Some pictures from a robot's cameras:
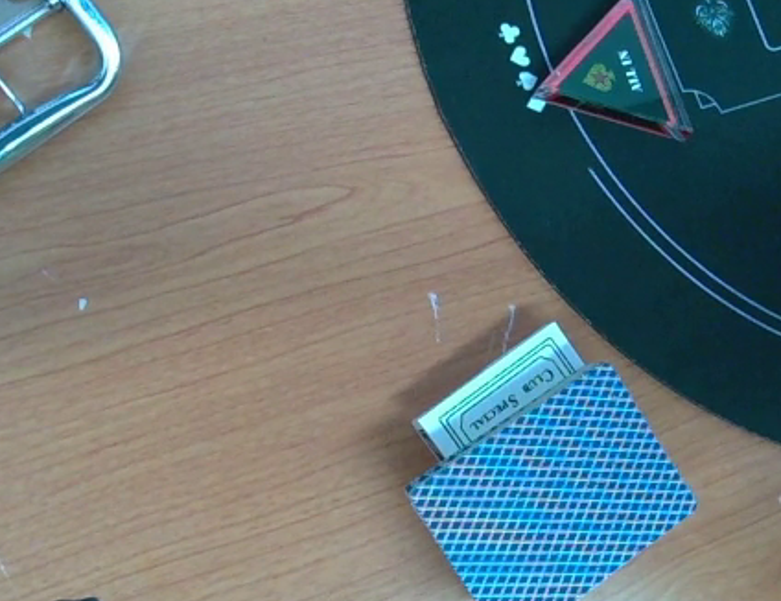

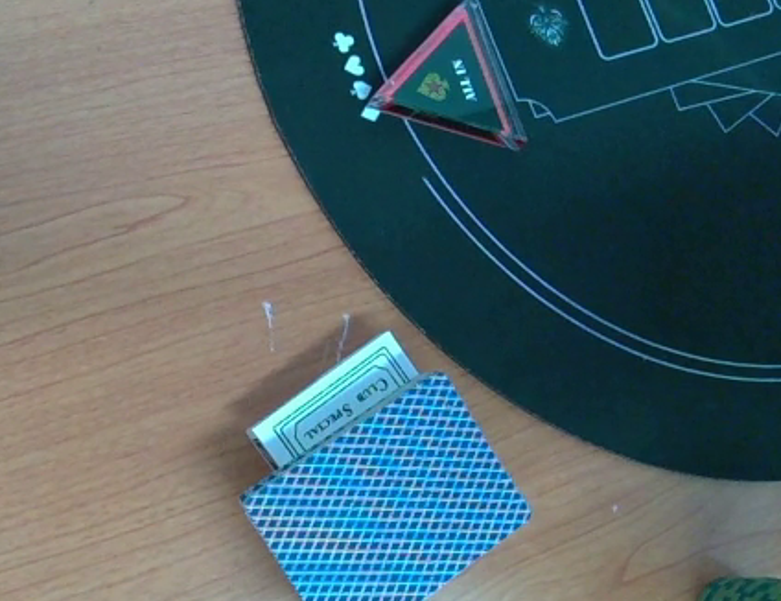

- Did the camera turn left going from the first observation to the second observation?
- no
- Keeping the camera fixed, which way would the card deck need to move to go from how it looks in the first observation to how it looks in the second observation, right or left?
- left
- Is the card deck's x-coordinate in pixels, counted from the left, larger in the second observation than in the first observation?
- no
